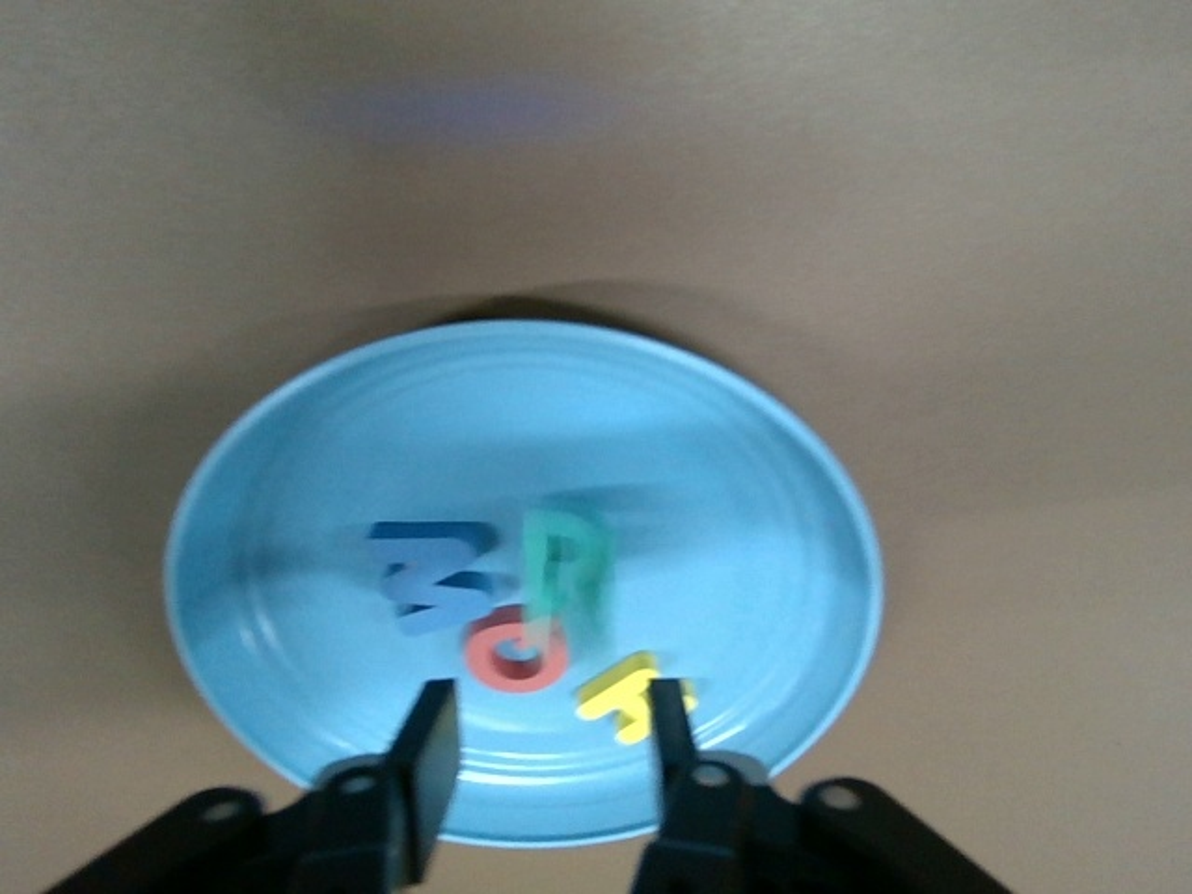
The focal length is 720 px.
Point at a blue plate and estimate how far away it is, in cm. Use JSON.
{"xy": [470, 427], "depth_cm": 18.8}
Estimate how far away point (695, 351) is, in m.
0.19
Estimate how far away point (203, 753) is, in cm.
26.4
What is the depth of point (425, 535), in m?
0.20
